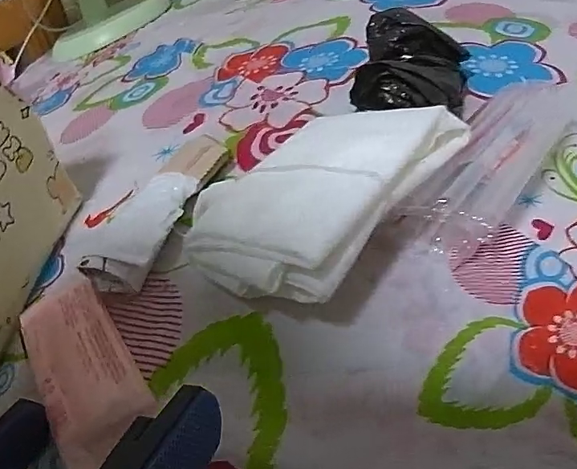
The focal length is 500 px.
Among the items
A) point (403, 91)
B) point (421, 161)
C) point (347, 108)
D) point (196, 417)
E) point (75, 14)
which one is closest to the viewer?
point (196, 417)

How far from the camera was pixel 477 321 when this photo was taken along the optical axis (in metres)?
0.141

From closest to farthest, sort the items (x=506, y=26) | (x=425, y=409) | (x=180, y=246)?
(x=425, y=409) < (x=180, y=246) < (x=506, y=26)

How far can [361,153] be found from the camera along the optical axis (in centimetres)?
15.2

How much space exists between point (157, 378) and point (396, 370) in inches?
3.19

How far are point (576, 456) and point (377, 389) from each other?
59 mm

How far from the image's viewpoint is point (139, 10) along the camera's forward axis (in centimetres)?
56.2

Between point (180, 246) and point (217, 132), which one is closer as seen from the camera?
point (180, 246)

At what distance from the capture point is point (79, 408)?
0.151 metres

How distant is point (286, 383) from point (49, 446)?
0.094 metres

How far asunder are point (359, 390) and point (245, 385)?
0.037 meters

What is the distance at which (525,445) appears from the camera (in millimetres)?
109

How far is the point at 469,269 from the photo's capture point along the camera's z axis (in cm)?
15.7

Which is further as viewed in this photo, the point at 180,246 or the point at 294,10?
the point at 294,10

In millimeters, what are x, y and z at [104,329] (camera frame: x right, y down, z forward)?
(-71, 34, 175)

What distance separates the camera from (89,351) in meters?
0.169

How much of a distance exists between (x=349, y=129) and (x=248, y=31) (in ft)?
0.939

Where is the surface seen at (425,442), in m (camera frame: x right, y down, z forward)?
(0.034, 0.055, 0.119)

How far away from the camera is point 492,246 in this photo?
161 millimetres

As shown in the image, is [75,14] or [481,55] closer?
[481,55]

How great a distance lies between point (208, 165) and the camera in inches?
9.14

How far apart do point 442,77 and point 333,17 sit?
21.6 centimetres

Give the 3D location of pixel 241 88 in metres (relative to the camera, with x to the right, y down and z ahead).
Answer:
(-0.033, -0.093, 0.311)
